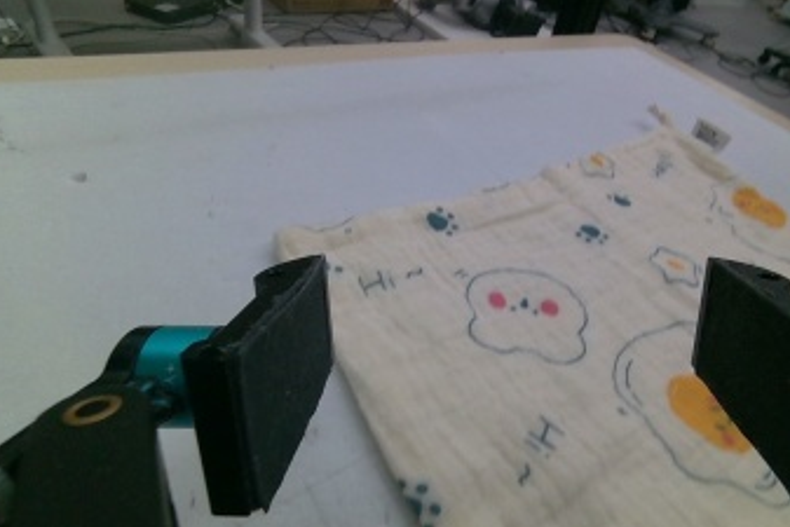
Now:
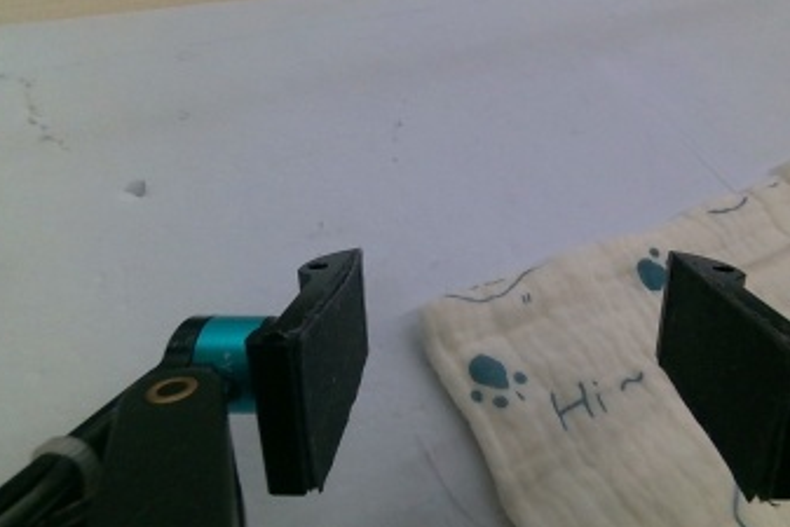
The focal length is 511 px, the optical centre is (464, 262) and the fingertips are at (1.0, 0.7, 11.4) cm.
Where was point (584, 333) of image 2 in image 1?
[385, 249]
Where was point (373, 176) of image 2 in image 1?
[253, 173]
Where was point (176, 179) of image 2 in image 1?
[109, 172]
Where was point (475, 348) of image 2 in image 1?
[310, 254]
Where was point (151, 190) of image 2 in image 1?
[90, 178]
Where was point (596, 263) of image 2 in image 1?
[398, 214]
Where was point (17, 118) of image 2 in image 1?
out of view
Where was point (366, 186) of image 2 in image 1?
[247, 178]
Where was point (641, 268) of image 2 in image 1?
[429, 218]
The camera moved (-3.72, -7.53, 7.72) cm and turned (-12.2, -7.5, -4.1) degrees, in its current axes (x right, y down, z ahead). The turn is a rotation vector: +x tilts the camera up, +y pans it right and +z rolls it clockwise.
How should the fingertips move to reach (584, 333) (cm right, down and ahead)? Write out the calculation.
Match in image 1: (385, 249)
Lens distortion: small
With the camera's turn undone = (385, 249) rotated by (12.2, 7.5, 4.1) degrees = (456, 135)
Shift in y = 135 - 333 = -198 px
Pixels from centre = 135 - 262 = -127 px
Depth = (focal length * move down - pixels from centre * move ahead) / shift = (511 * (-7.53) - (-127) * 7.72) / (-198) = (-3847.83 - (-980.44)) / (-198) = -2867.39 / (-198) = 14.5 cm
Right of the camera = (x - centre x) * depth / focal length = (584 - 464) * 14.5 / 511 = 3.4 cm
Down from the camera = (y - centre y) * depth / focal length = (333 - 262) * 14.5 / 511 = 2.0 cm
Offset = (right, down, depth) - fingertips = (3.4, 2.0, 14.5) - (1.0, 0.7, 11.4) = (2.4, 1.3, 3.1) cm
Between the fingers? no
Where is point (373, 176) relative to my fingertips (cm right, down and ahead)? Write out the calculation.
Match in image 1: (253, 173)
Lens distortion: small
With the camera's turn undone = (253, 173) rotated by (12.2, 7.5, 4.1) degrees = (328, 48)
Shift in y = 48 - 176 = -128 px
Pixels from centre = 48 - 262 = -214 px
Depth = (focal length * move down - pixels from centre * move ahead) / shift = (511 * (-7.53) - (-214) * 7.72) / (-128) = (-3847.83 - (-1652.08)) / (-128) = -2195.75 / (-128) = 17.2 cm
Right of the camera = (x - centre x) * depth / focal length = (373 - 464) * 17.2 / 511 = -3.1 cm
Down from the camera = (y - centre y) * depth / focal length = (176 - 262) * 17.2 / 511 = -2.9 cm
Offset = (right, down, depth) - fingertips = (-3.1, -2.9, 17.2) - (1.0, 0.7, 11.4) = (-4.1, -3.6, 5.8) cm
Between the fingers? no
